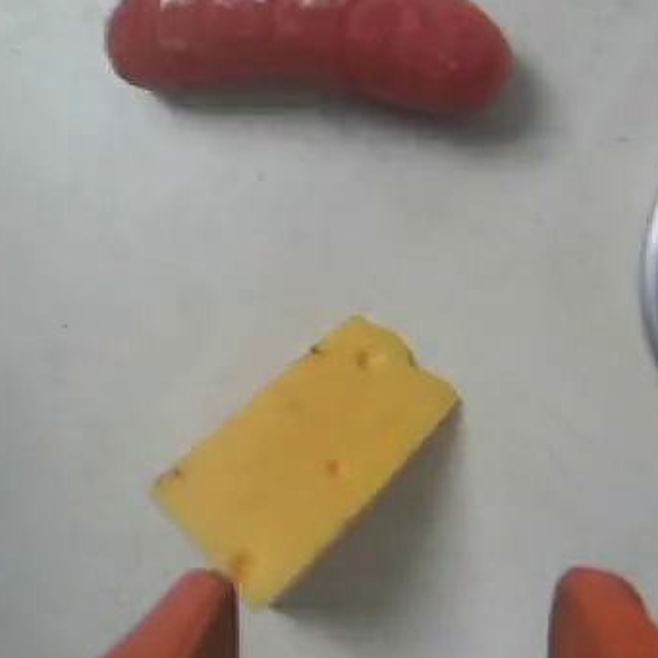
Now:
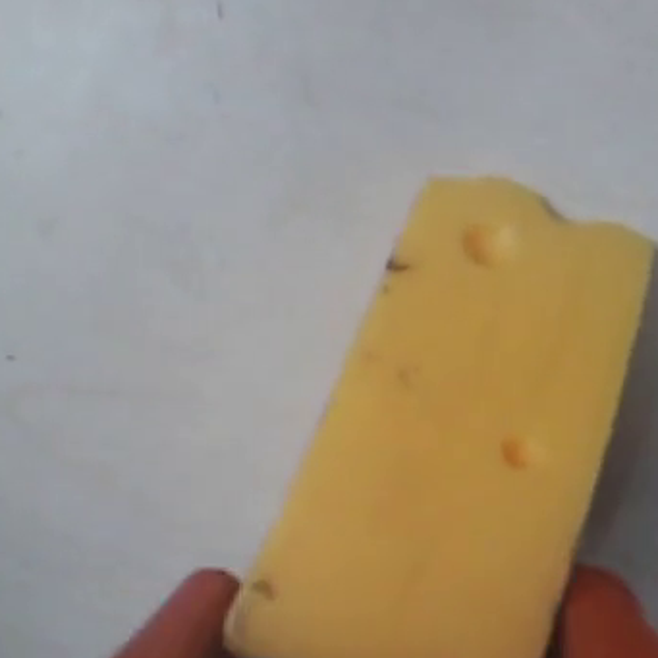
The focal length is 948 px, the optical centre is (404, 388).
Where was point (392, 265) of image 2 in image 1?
[314, 349]
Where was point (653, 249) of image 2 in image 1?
[456, 399]
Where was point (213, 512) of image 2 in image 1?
[158, 462]
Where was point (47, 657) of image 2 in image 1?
[13, 521]
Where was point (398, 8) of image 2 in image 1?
[369, 224]
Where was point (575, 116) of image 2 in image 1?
[440, 312]
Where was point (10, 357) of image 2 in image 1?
[76, 328]
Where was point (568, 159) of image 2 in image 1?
[429, 332]
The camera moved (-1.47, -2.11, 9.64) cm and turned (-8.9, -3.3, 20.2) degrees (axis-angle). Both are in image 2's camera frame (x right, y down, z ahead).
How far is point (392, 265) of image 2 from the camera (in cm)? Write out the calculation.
Match in image 1: (314, 349)
Lens distortion: small
Corrected for the turn = (314, 349) rotated by (8.9, 3.3, -20.2) degrees = (333, 227)
Shift in x = 333 - 392 = -59 px
Pixels from centre = 333 - 404 = -71 px
Depth = (focal length × move right - pixels from centre × move ahead) / shift = (948 × (-1.47) - (-71) × 9.64) / (-59) = (-1393.56 - (-684.44)) / (-59) = -709.12 / (-59) = 12.0 cm
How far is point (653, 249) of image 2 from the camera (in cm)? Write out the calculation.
Match in image 1: (456, 399)
Lens distortion: small
Corrected for the turn = (456, 399) rotated by (8.9, 3.3, -20.2) degrees = (485, 225)
Shift in x = 485 - 653 = -168 px
Pixels from centre = 485 - 404 = 81 px
Depth = (focal length × move right - pixels from centre × move ahead) / shift = (948 × (-1.47) - 81 × 9.64) / (-168) = (-1393.56 - 780.84) / (-168) = -2174.4 / (-168) = 12.9 cm
